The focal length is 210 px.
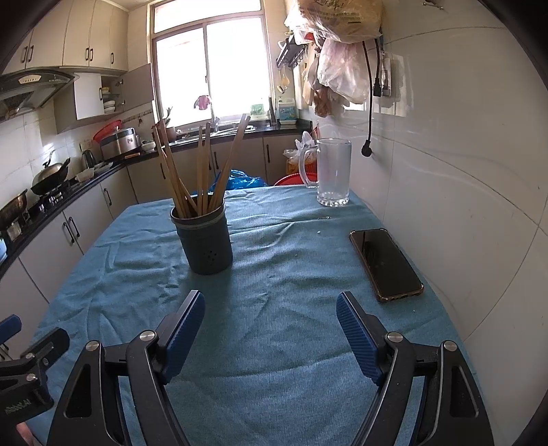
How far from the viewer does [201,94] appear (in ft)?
5.26

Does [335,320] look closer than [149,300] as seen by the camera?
Yes

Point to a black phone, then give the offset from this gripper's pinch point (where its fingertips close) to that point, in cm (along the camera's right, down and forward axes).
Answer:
[385,262], offset (18.1, 0.4, 16.3)

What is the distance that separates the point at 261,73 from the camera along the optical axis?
1532 mm

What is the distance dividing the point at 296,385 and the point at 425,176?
1.588 ft

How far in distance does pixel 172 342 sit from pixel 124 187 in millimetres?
1698

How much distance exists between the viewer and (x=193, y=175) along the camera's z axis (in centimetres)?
142.9

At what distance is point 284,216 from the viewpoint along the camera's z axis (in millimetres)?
441

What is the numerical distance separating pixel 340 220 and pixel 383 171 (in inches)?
11.66

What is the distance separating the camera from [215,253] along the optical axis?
0.30 metres

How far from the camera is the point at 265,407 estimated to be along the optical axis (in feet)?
0.50

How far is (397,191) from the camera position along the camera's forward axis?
0.50 m

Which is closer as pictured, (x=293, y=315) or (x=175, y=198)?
(x=293, y=315)

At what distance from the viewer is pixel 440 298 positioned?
34.8 centimetres

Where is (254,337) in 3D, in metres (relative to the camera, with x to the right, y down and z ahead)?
(-0.017, 0.115, 0.223)

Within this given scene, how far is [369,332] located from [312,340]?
0.521 ft

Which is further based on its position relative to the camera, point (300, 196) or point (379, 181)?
point (379, 181)

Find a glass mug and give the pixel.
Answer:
(331,173)

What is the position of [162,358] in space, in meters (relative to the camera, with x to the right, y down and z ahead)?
(-0.041, 0.046, 0.063)
